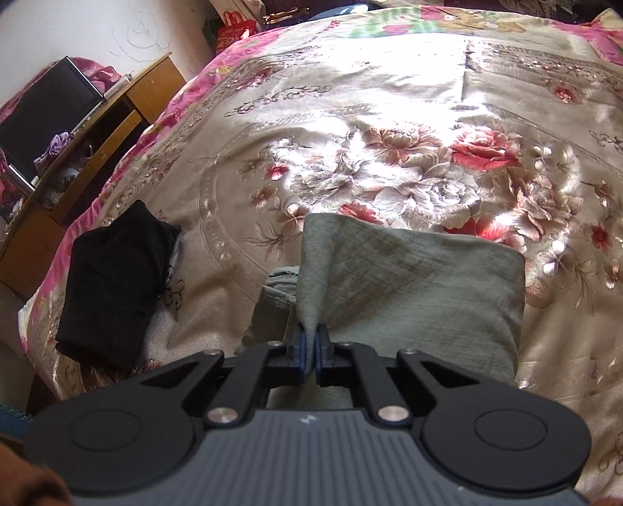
[request] Find the distance between the spot at pixel 213,283 and the camera. I need it in centimetres.
[reply] 31.7 cm
[request] Find the distance between the spot at pixel 384,268 and the camera. I need it in centimetres.
[reply] 17.4 cm
[request] Find the distance between the spot at pixel 478,215 and the camera. I need it in centimetres.
[reply] 25.2 cm
